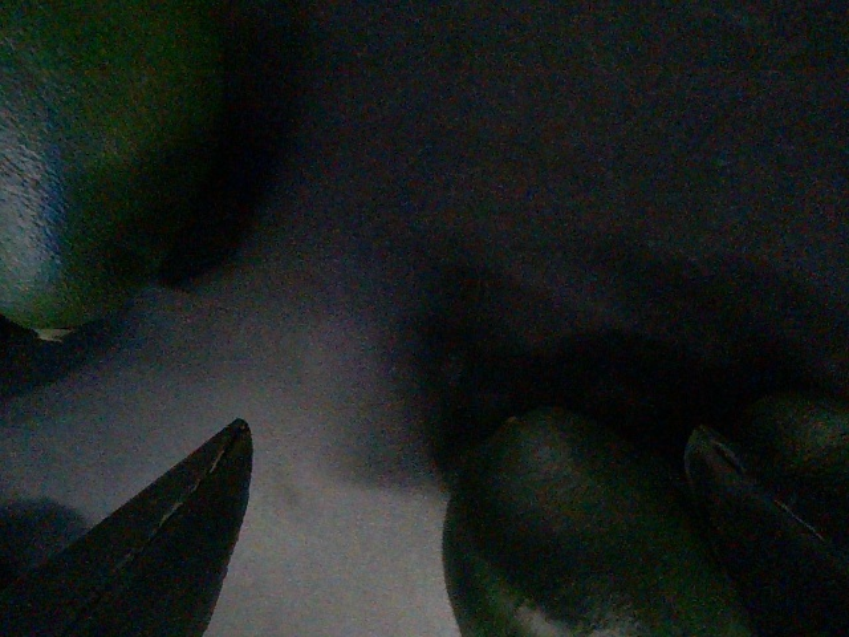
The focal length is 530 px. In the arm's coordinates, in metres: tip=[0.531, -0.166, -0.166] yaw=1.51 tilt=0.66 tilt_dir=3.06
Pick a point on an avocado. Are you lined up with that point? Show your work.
Avocado: pixel (585, 531)
Where the gripper would land if lowered vertically: (451, 430)
Offset right in the image ≈ 0.019 m
Offset up in the image ≈ -0.014 m
Image right, in the arm's axes = (cos(yaw), sin(yaw)) = (cos(1.51), sin(1.51)) = (0.061, 0.998)
Image up, in the arm's axes = (-sin(yaw), cos(yaw)) = (-0.998, 0.061)
Move = offset right × image right + offset up × image up = 0.019 × (0.061, 0.998) + (-0.014) × (-0.998, 0.061) = (0.015, 0.018) m
New position = tip + move = (0.531, -0.166) + (0.015, 0.018) = (0.546, -0.148) m
Length of the move = √(0.015² + 0.018²) = 0.023 m
Lined up (within 0.02 m)? 0.023 ≥ 0.02, so no
